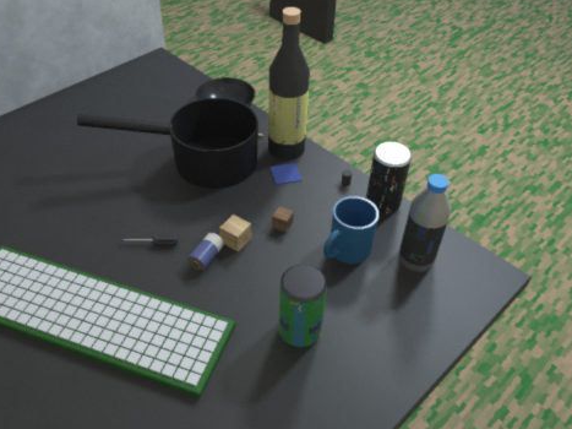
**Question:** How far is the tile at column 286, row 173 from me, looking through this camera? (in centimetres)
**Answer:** 115.9

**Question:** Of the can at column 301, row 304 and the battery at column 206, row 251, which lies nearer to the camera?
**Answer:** can

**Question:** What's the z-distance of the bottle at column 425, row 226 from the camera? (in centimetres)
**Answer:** 91.9

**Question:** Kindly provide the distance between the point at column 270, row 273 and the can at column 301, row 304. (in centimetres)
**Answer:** 18.7

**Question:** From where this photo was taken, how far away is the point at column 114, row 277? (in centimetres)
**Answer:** 96.7

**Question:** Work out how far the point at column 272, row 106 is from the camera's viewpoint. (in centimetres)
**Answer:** 111.5

